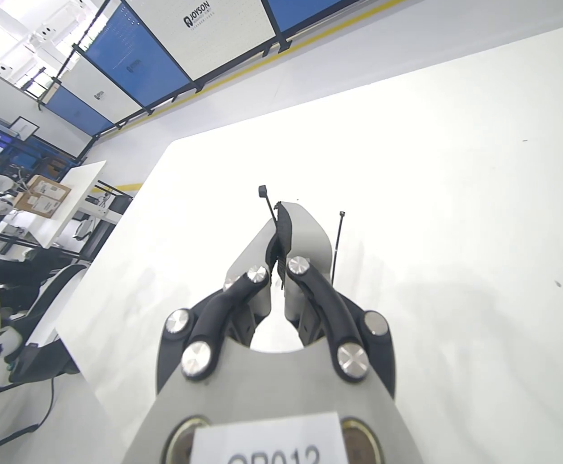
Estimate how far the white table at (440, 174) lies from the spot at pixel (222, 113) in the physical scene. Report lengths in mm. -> 2233 mm
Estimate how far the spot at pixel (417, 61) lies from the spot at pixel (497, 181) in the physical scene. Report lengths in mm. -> 1385 mm
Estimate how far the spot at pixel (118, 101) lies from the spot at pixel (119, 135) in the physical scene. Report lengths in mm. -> 639 mm
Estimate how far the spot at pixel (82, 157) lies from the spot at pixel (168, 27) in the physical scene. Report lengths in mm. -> 3478 mm
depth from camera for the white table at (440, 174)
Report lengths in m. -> 0.220 m
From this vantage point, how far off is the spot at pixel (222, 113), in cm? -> 198.3 cm
